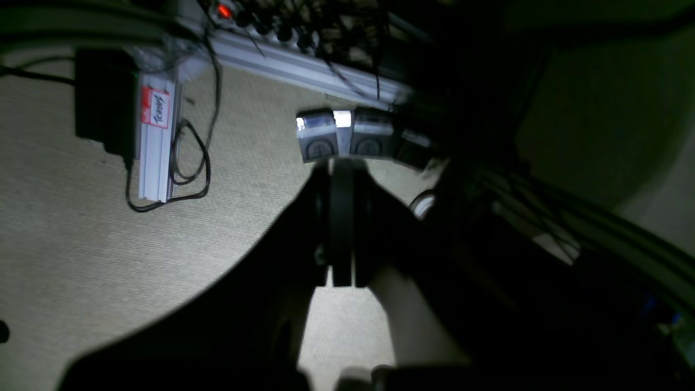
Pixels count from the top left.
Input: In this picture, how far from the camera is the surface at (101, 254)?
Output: 0.801 metres
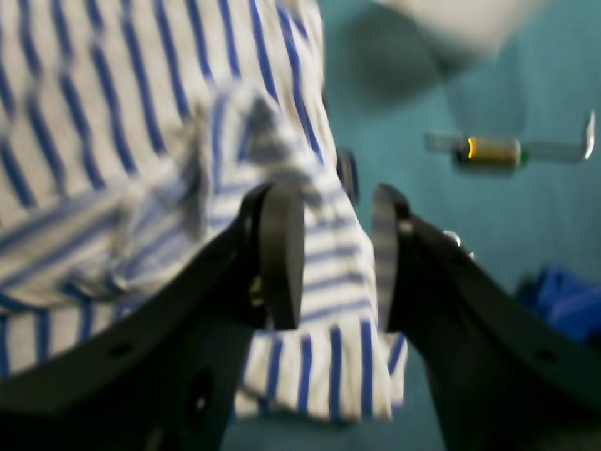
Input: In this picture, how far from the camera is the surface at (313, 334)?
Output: 0.206 metres
